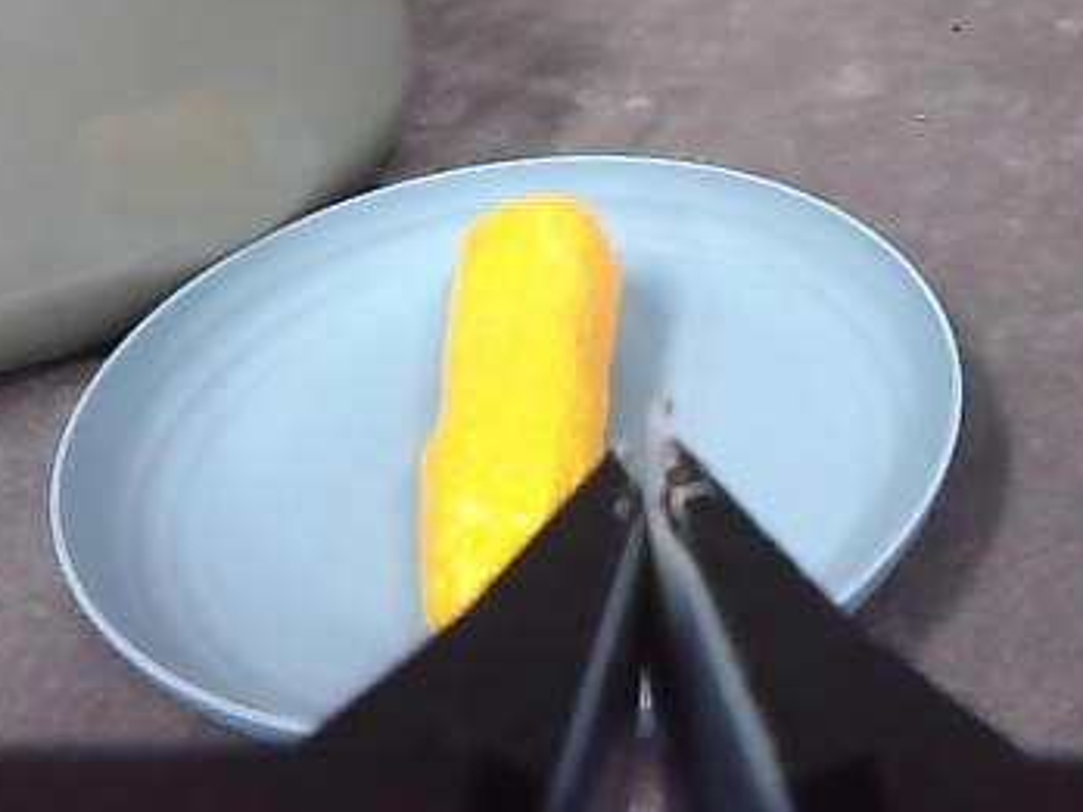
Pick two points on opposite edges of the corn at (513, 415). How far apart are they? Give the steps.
Actual size ≈ 3.8 cm
Edge pixels: (436, 402), (604, 432)
Apparent size = √((604 - 436)² + (432 - 402)²) = 171 px
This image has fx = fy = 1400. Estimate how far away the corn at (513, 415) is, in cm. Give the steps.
Distance from the camera = focal length · actual size / apparent size = 1400 · 3.8 / 171 = 31.1 cm
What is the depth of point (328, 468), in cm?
32.8
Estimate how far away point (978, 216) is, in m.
0.405
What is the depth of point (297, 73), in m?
0.378
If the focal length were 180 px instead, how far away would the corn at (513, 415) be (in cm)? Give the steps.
Distance from the camera = focal length · actual size / apparent size = 180 · 3.8 / 171 = 4.0 cm
